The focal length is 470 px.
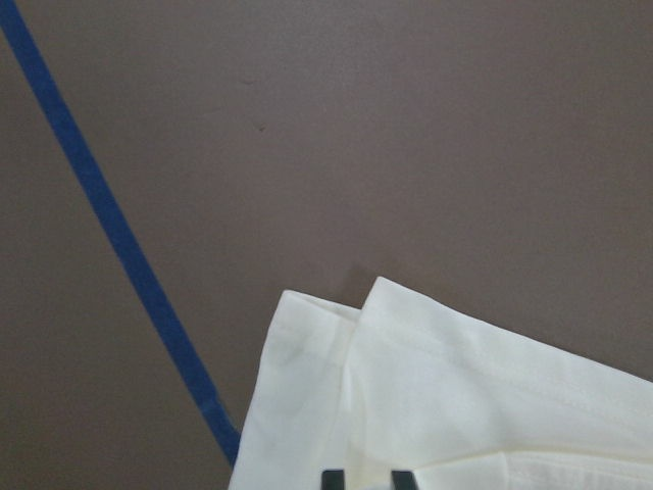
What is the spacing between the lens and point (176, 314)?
19.6 centimetres

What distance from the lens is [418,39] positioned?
0.679 ft

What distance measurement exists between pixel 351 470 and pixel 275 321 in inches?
2.50

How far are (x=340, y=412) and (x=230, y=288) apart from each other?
0.067 m

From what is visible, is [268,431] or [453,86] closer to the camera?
[268,431]

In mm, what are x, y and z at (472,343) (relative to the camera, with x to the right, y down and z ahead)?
(58, 40, 187)

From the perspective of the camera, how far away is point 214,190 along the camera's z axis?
0.200m

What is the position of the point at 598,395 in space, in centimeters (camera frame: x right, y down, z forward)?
(10.4, 5.9, 18.2)

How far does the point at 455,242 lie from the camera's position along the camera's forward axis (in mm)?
198

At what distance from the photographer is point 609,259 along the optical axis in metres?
0.199

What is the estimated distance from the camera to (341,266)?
7.78 inches

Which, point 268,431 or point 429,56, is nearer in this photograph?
point 268,431

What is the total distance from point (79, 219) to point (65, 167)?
2.3 cm

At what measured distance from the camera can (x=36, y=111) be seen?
202 mm

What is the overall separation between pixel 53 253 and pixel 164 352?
6.3cm

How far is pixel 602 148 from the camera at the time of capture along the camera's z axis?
203 millimetres

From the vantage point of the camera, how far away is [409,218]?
0.199 metres

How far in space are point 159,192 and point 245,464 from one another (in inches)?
4.55

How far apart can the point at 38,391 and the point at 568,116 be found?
25.1 centimetres

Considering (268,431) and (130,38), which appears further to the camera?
(130,38)

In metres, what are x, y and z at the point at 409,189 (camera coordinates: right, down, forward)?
(0.035, -0.023, 0.201)
